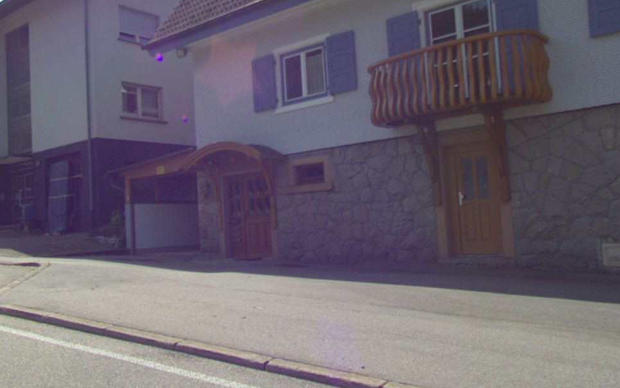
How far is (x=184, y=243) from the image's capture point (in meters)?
19.4

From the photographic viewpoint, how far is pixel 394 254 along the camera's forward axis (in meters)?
12.9

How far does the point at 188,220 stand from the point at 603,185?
39.9 feet

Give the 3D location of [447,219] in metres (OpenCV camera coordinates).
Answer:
(2.48, 0.45, 12.35)

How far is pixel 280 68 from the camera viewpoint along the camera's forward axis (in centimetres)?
1474

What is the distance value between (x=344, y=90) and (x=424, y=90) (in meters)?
2.62

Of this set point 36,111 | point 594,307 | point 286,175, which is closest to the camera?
point 594,307

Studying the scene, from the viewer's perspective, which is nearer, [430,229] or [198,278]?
[198,278]

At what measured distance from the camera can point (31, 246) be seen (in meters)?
18.2

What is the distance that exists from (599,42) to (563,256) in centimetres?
334

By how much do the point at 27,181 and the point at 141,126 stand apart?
6.71 m

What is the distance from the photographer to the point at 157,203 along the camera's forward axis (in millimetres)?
22530

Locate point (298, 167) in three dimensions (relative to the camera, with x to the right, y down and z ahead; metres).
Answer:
(-0.29, -0.57, 14.35)

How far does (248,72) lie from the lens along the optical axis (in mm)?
15232

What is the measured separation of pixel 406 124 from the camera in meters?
11.6

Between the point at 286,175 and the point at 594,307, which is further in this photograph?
the point at 286,175

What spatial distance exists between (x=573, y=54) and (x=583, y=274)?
3420 millimetres

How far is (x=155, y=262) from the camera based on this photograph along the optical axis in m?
15.1

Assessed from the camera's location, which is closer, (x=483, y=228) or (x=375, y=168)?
(x=483, y=228)

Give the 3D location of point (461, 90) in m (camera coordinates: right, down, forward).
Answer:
(2.71, -1.84, 12.24)

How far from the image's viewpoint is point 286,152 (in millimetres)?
14446

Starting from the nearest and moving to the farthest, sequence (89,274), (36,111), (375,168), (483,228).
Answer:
(89,274)
(483,228)
(375,168)
(36,111)

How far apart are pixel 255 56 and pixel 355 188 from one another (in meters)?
4.12
